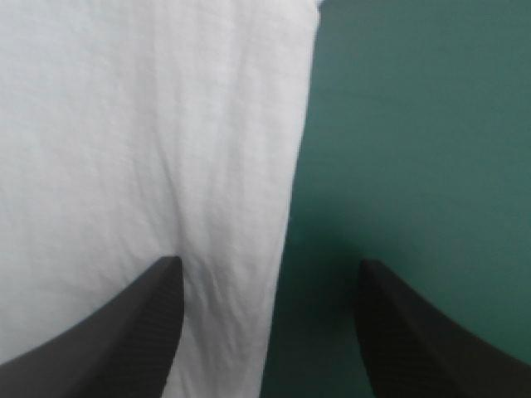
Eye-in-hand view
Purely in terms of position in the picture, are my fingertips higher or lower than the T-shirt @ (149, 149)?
lower
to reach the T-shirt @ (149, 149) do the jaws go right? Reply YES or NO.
NO
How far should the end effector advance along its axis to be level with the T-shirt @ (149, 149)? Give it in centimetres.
0.9
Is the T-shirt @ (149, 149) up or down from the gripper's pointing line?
up
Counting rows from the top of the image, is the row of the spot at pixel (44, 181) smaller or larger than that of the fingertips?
smaller
